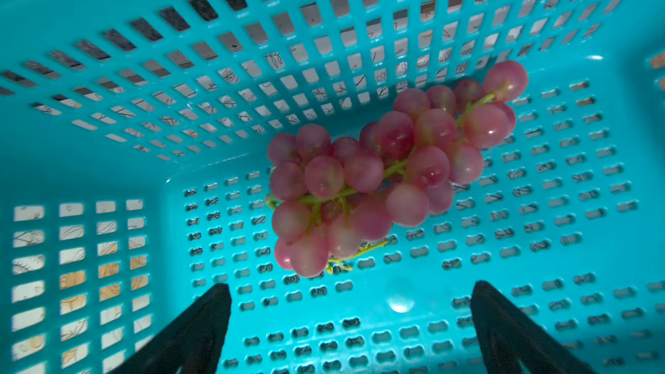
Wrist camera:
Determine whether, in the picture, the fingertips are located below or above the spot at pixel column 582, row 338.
Above.

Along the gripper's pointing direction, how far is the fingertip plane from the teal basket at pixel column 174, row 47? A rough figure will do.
4 cm.

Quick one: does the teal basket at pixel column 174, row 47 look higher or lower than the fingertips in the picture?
Higher.

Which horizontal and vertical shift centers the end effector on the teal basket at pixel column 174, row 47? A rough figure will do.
Left 7 cm / up 8 cm.

